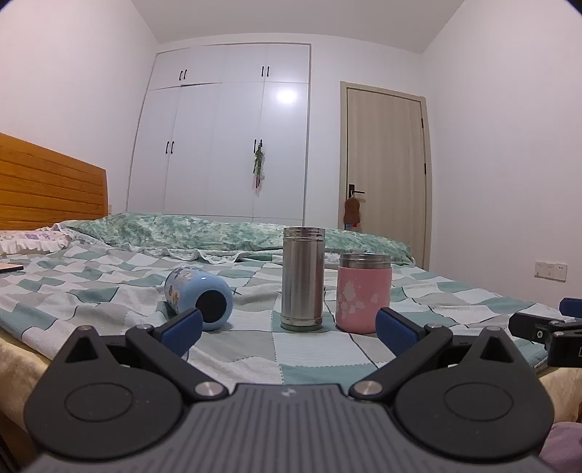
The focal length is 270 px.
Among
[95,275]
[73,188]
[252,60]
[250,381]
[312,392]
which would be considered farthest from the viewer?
[252,60]

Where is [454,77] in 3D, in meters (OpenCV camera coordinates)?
(1.463, -1.472, 1.762)

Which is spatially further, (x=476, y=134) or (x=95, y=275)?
(x=476, y=134)

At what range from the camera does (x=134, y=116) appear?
2.175 m

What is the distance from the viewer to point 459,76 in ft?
5.498

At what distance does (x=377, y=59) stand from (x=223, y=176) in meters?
2.022

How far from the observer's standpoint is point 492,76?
1259 millimetres

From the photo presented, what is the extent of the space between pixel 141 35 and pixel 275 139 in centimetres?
190.2

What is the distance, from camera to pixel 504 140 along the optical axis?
1.299 m

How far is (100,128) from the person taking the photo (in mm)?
1717

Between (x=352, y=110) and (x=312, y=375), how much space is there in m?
2.535

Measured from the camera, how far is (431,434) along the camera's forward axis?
0.041m

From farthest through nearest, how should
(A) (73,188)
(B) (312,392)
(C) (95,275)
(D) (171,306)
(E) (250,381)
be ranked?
(A) (73,188) → (C) (95,275) → (D) (171,306) → (E) (250,381) → (B) (312,392)

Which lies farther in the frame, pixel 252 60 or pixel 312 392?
pixel 252 60

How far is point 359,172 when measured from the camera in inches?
90.70

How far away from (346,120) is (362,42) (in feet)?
3.543

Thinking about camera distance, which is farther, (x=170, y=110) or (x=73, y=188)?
(x=170, y=110)

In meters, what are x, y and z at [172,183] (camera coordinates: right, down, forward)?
(-1.072, -0.543, 2.283)

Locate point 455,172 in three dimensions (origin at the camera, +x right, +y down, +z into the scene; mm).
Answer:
(1409, -600, 1958)

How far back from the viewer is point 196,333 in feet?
0.415

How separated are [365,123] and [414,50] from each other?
4.149ft

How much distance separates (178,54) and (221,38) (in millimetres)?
496

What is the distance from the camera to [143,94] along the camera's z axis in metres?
2.246
